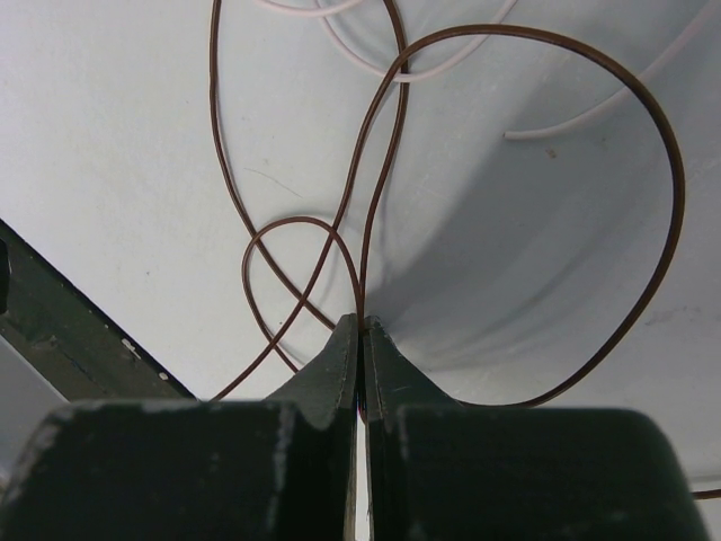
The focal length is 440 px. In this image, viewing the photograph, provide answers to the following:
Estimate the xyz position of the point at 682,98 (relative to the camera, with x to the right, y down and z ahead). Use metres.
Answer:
(0.063, -0.035, 0.087)

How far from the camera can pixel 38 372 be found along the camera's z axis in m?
0.330

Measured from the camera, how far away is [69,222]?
0.731 ft

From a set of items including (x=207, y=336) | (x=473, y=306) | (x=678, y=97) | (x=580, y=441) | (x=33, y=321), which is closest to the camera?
(x=580, y=441)

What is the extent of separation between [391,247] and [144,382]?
0.195 metres

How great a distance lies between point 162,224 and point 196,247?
0.020 m

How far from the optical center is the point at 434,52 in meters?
0.106

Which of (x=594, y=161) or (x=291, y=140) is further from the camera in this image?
(x=291, y=140)

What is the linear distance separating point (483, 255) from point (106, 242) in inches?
7.26

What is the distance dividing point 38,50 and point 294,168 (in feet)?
0.422

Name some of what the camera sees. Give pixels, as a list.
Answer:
- single brown cable [359, 306]

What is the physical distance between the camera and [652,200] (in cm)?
9.7

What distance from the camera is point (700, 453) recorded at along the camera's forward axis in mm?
116

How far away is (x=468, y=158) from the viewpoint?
0.370 feet

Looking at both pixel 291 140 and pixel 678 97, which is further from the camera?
pixel 291 140

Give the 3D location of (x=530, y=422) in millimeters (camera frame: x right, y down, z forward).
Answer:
(12, 11, 33)

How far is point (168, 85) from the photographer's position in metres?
0.151

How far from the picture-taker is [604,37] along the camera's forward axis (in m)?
0.089
